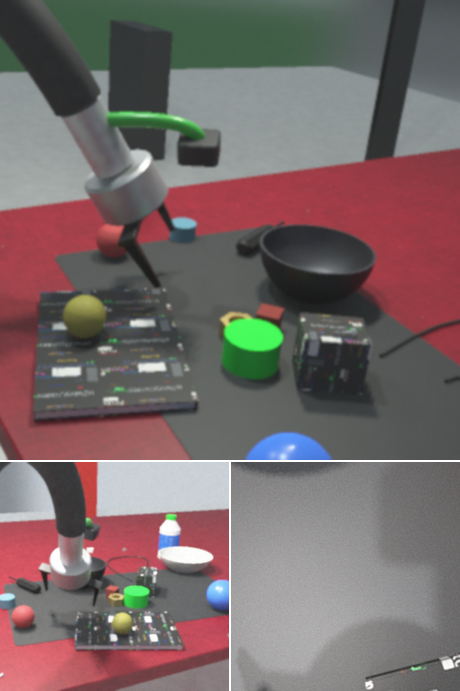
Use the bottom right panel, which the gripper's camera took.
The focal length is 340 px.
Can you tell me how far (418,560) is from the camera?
16.4 centimetres

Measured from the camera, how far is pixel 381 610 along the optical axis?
0.533 ft

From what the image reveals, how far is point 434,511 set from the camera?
0.17 meters

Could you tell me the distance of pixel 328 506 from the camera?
0.17 meters
